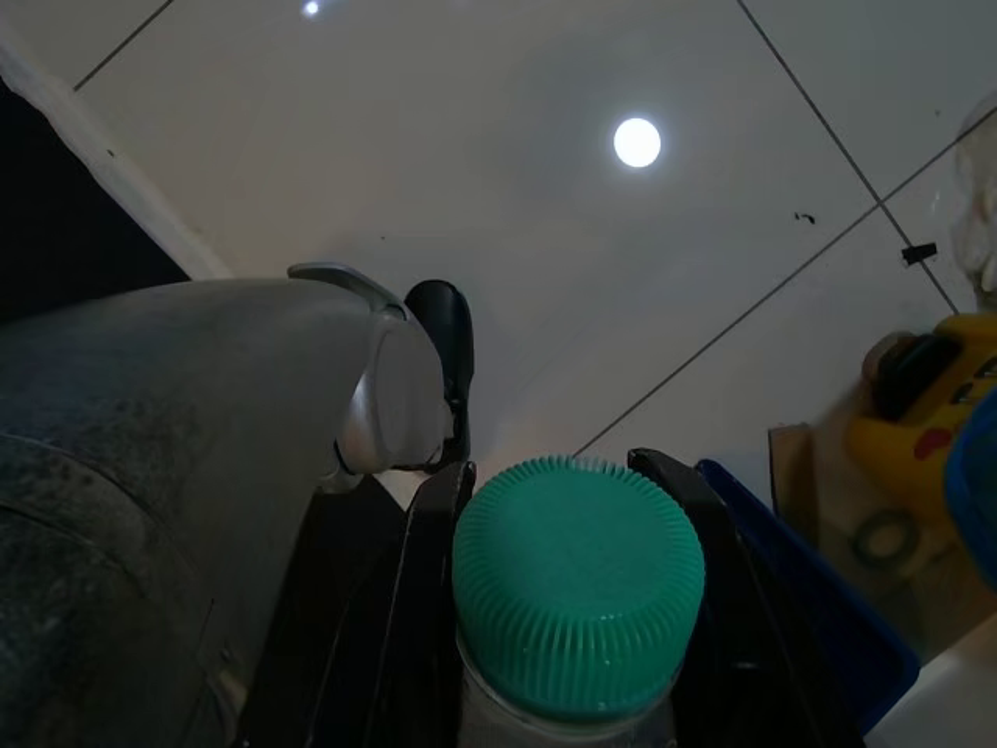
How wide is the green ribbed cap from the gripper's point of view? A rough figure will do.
1 inch.

